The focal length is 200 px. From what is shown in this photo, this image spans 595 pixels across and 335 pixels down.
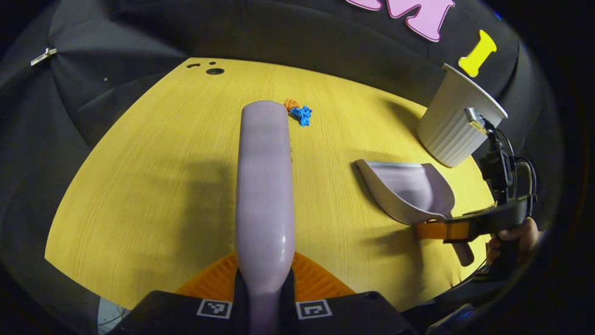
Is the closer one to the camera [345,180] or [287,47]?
[345,180]

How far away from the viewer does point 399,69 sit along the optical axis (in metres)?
0.542

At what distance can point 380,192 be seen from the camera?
29.5 centimetres

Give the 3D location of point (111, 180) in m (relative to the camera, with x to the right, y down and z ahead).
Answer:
(-0.272, 0.024, 0.194)

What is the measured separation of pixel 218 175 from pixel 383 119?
468mm

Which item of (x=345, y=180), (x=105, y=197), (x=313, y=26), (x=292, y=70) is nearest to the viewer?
(x=105, y=197)

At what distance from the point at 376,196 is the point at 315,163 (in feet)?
0.396

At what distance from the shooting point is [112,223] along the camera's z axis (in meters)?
0.159

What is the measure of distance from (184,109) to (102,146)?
0.621 ft

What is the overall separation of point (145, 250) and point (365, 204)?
1.044ft

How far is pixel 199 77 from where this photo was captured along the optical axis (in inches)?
16.80

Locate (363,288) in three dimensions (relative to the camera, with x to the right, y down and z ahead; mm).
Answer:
(97, 181, 206)

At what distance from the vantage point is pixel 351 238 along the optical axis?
25.2cm

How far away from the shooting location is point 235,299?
0.071m

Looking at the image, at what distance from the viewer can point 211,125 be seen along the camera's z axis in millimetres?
318

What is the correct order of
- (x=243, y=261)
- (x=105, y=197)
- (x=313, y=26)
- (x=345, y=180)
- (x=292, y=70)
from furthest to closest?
(x=292, y=70)
(x=313, y=26)
(x=345, y=180)
(x=105, y=197)
(x=243, y=261)

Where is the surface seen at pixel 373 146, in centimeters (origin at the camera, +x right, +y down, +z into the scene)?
(16.7, -4.9, 40.6)

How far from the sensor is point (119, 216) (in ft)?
0.555

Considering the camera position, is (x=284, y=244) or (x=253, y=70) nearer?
(x=284, y=244)

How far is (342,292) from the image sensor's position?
3.25 inches

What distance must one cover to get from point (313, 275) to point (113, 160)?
13.23 inches

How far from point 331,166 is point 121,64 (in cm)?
67.8
